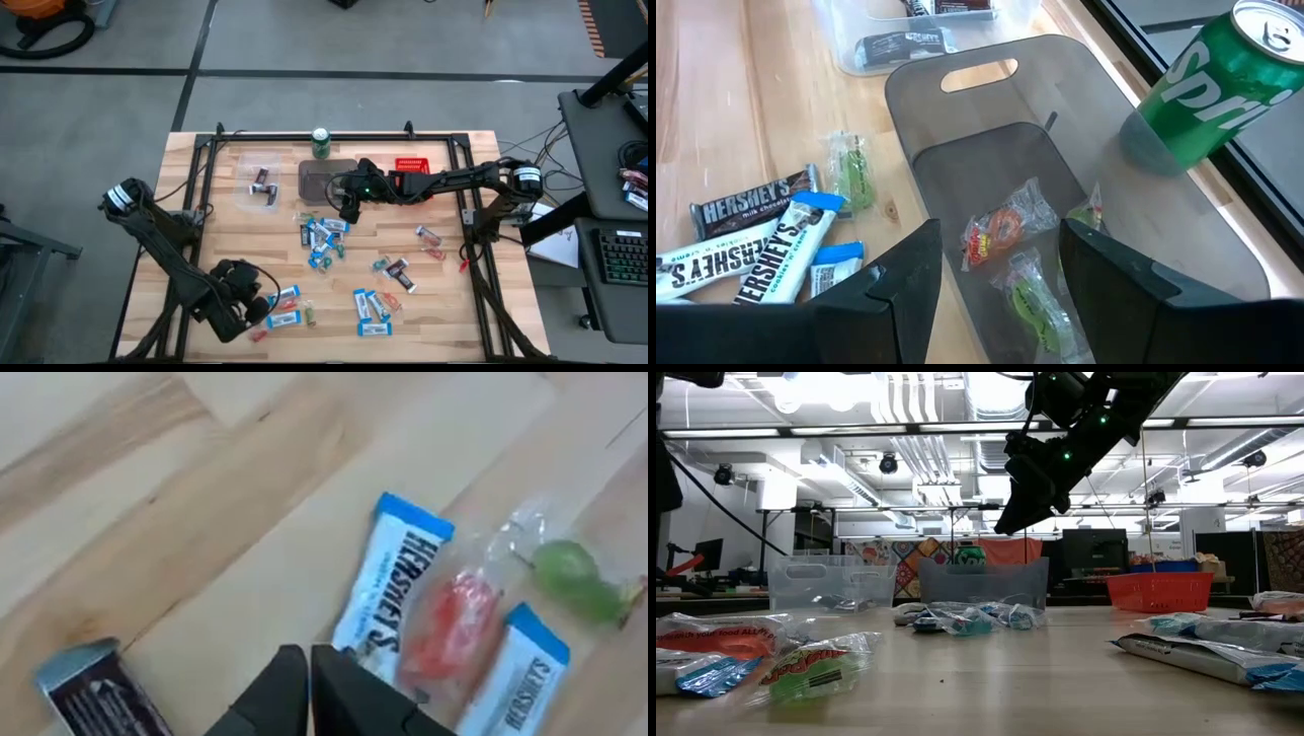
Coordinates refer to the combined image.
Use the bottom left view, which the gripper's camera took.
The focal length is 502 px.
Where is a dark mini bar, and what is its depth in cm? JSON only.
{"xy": [105, 707], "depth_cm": 17.7}
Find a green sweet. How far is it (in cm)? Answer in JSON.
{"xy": [575, 574], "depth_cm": 22.2}
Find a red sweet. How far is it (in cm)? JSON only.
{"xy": [454, 624], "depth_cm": 20.2}
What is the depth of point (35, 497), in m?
0.191
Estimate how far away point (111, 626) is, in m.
0.187
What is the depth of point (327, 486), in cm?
21.1
